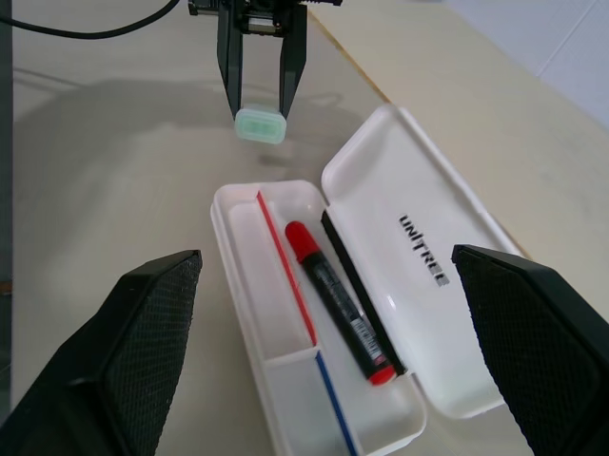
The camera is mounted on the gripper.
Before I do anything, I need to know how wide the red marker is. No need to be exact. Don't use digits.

sixteen millimetres

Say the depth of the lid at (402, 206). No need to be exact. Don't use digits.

two hundred forty-eight millimetres

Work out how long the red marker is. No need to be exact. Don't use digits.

one hundred twenty-five millimetres

